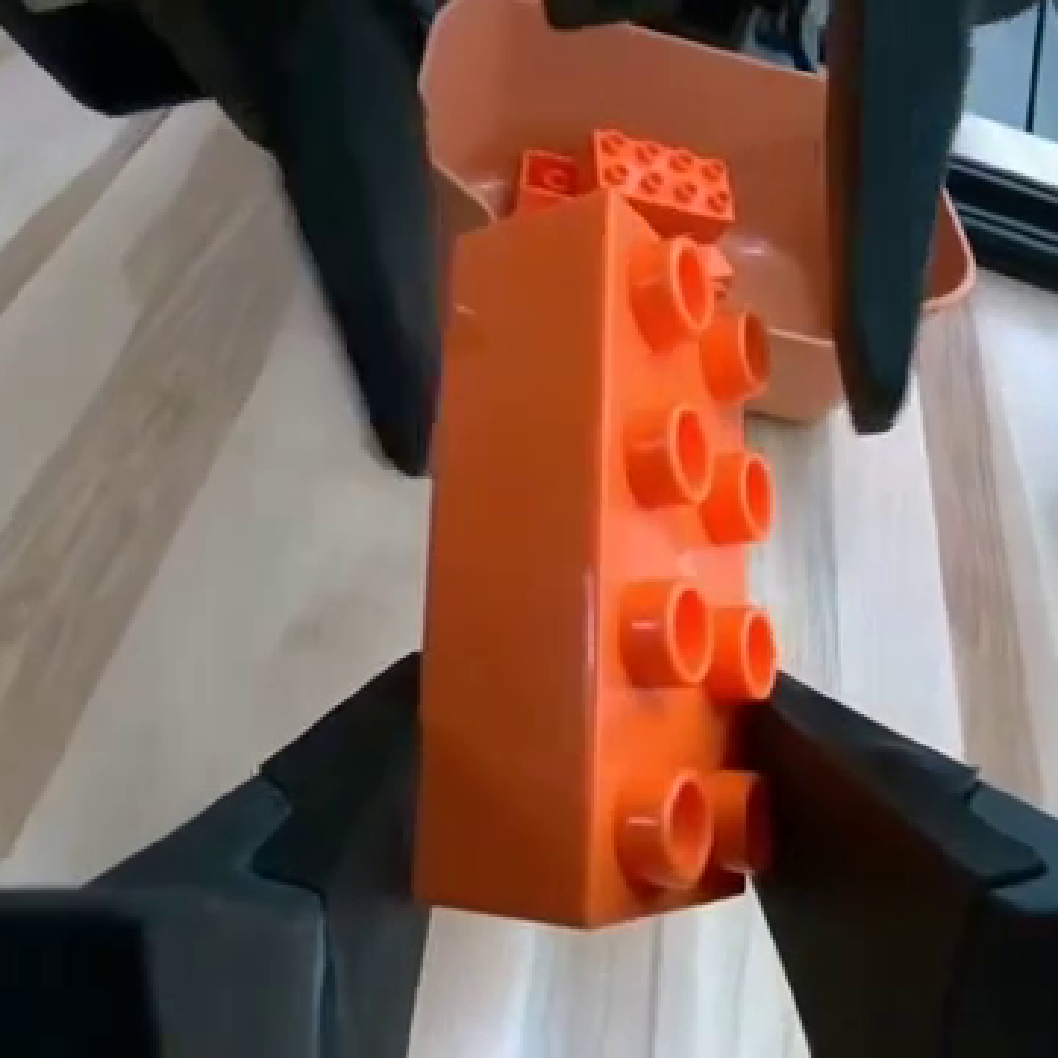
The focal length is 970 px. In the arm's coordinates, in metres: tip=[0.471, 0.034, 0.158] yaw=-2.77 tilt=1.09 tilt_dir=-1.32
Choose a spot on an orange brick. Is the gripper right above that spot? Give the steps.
Orange brick: pixel (592, 574)
Going straight down, the gripper lands at: (601, 703)
Offset right in the picture ≈ -0.009 m
Offset up in the picture ≈ -0.003 m
Picture right, in the arm's axes = (cos(yaw), sin(yaw)) = (cos(-2.77), sin(-2.77)) = (-0.932, -0.363)
Picture up, in the arm's axes = (-sin(yaw), cos(yaw)) = (0.363, -0.932)
Move = offset right × picture right + offset up × picture up = -0.009 × (-0.932, -0.363) + (-0.003) × (0.363, -0.932) = (0.007, 0.006) m
New position = tip + move = (0.471, 0.034) + (0.007, 0.006) = (0.478, 0.040) m
Distance to move = √(0.007² + 0.006²) = 0.009 m
Lined up (within 0.02 m)? 0.009 < 0.02, so yes
